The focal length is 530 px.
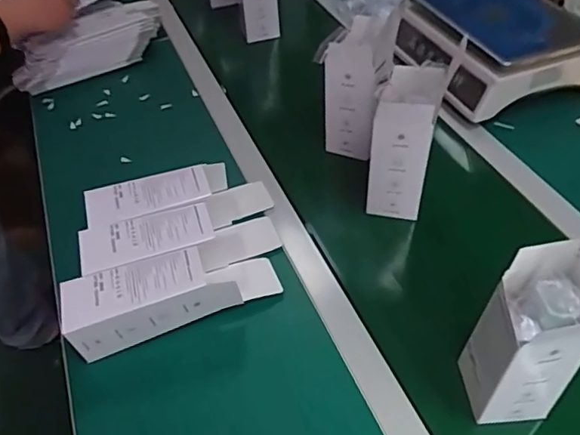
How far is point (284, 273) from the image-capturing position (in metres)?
0.689

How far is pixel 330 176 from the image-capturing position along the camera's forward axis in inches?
37.62

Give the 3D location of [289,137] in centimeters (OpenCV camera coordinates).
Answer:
(-0.2, -16.8, 111.2)

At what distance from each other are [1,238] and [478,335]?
3.609ft

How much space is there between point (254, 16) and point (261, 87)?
0.538ft

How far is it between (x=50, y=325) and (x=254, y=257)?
973mm

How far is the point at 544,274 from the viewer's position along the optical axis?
1.535 feet

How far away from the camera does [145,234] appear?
64.6cm

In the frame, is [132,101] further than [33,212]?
No

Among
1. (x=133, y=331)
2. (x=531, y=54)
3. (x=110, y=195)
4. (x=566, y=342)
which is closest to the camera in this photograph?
(x=566, y=342)

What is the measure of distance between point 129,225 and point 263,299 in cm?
19.2

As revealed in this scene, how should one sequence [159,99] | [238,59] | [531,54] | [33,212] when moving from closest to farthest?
[531,54], [159,99], [238,59], [33,212]

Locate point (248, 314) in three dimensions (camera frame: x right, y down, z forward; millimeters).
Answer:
(-50, 118, 641)

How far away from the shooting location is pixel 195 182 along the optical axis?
0.731 metres

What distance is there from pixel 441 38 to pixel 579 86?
0.775 feet

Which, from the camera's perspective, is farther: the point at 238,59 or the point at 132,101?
the point at 238,59

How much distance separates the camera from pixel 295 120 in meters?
1.112

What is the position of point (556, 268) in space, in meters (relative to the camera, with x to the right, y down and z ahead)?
(0.230, 0.044, 0.463)

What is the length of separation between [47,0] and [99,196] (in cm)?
50.8

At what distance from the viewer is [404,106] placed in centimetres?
62.2

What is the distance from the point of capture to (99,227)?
2.147 ft

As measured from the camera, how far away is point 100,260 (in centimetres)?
61.9
